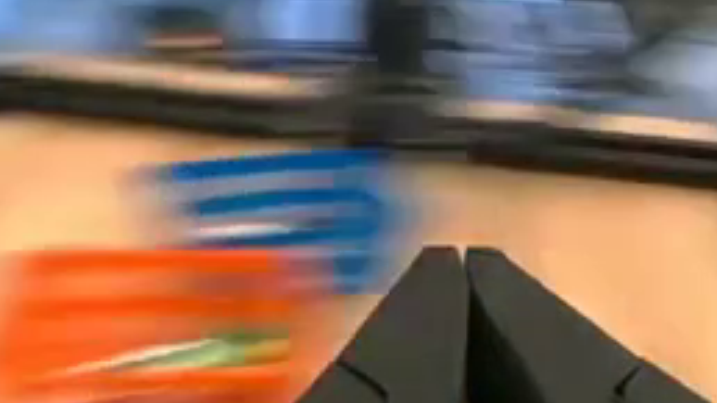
Along the viewing direction, how far away is the surface at <396, 23>, in cm? Digits only. Answer: 76.7
Find the distance between the surface at <509, 134> and the camera. (in cm) Digits only. Answer: 80.5
So how far is the surface at <532, 268> from the surface at <276, 270>, in cm? Digits only. Answer: 21.7
